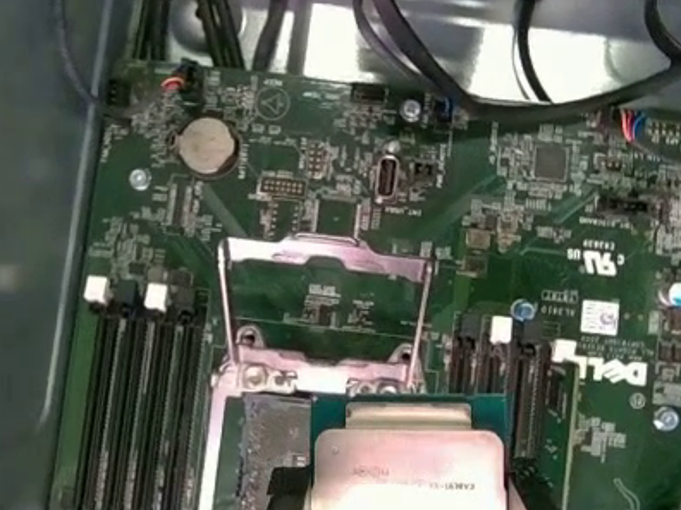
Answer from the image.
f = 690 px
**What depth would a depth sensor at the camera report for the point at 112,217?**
24.9 centimetres.

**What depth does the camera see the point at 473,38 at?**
25.8 centimetres.

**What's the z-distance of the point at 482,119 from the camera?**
23.2 centimetres.

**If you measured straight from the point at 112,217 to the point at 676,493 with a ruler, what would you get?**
22.1 centimetres.

